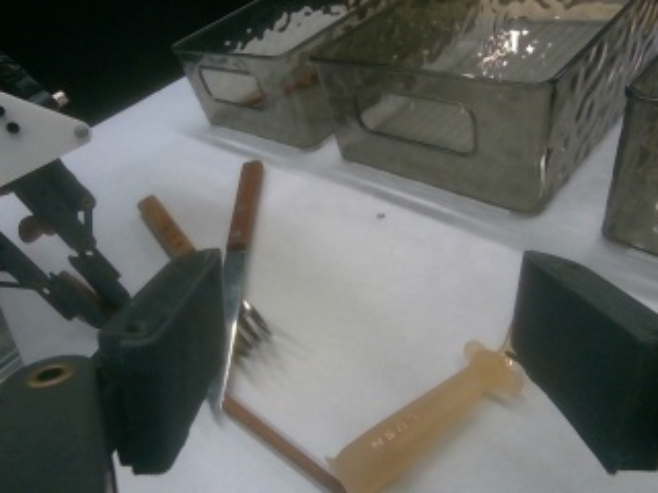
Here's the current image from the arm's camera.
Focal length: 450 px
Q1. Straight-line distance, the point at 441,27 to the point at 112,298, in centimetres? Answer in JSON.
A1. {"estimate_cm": 32.9}

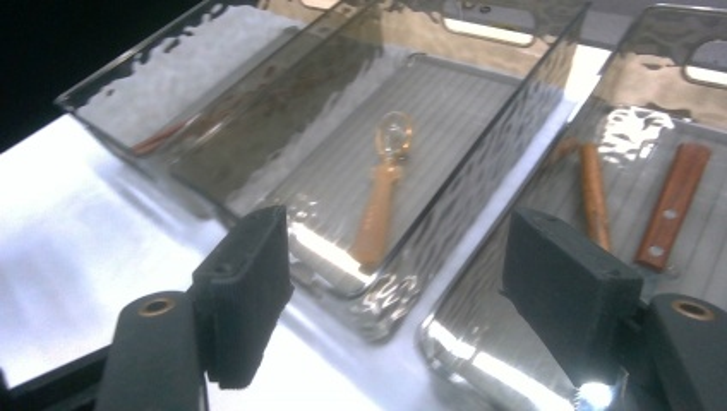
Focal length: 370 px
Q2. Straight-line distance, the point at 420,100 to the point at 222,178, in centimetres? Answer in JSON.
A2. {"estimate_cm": 18.5}

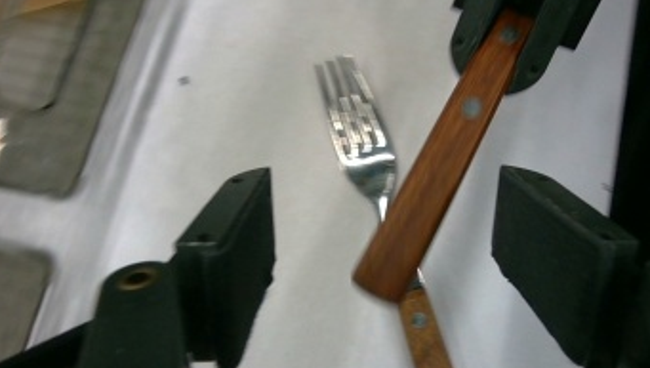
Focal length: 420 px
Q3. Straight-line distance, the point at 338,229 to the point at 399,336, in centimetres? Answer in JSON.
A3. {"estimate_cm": 5.1}

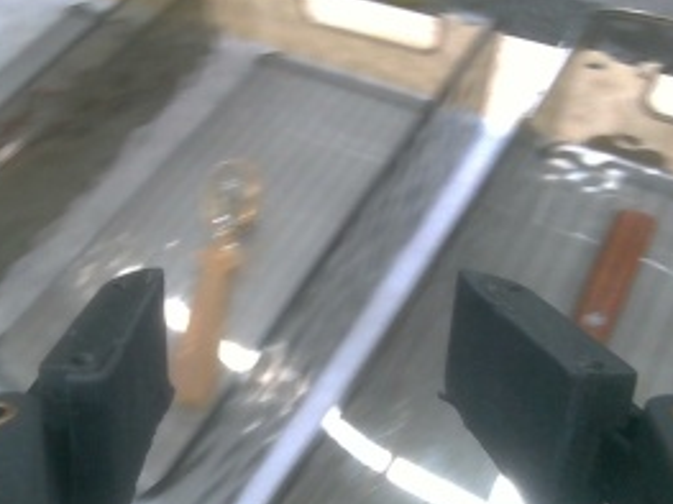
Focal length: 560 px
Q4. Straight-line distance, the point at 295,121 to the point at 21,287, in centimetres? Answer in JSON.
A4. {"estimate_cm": 18.1}

